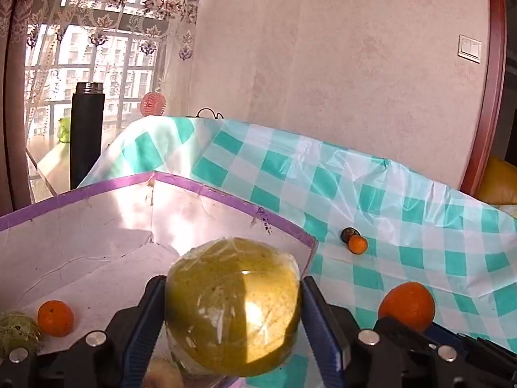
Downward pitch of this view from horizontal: 22°
